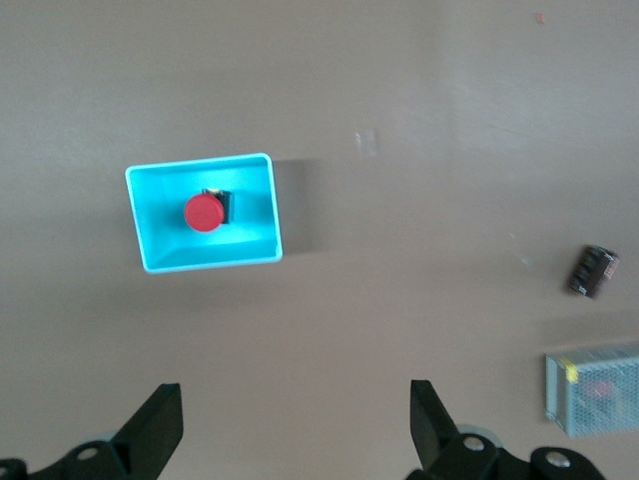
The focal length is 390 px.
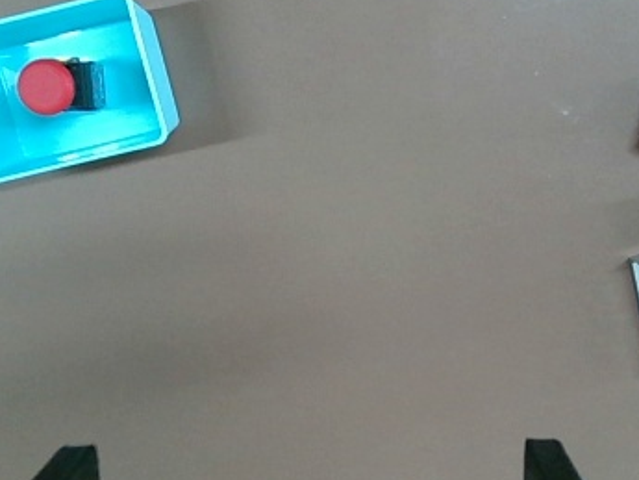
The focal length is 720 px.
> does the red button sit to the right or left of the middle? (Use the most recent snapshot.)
left
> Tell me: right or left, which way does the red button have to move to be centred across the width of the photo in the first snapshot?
right
